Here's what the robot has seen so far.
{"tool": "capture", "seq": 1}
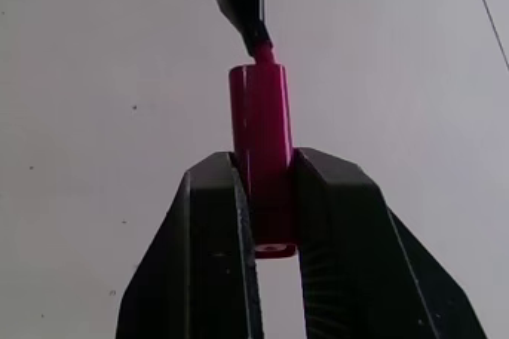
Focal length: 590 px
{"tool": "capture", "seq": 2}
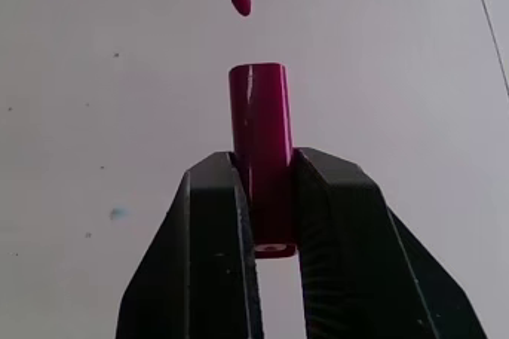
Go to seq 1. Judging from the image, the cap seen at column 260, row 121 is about thirty-five millimetres long.
